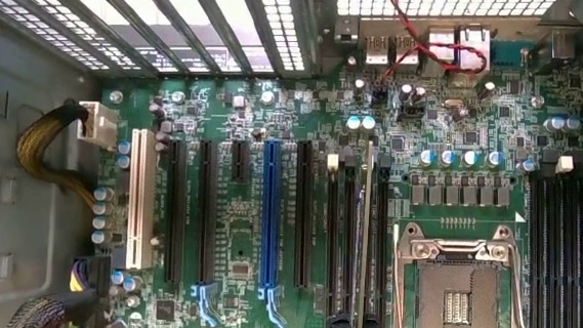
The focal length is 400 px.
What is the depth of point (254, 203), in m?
0.257
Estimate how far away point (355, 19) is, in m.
0.226
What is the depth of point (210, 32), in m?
0.206
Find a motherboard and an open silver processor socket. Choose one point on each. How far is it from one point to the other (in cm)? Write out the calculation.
Motherboard: at (241, 264), depth ≈ 25.5 cm
Open silver processor socket: at (458, 304), depth ≈ 24.6 cm
Gap across the image ≈ 13.7 cm
Depth gap = 25.5 - 24.6 = 0.9 cm
Straight-line distance = sqrt(gap across the image^2 + depth gap^2) = sqrt(13.7^2 + 0.9^2) = 13.7 cm
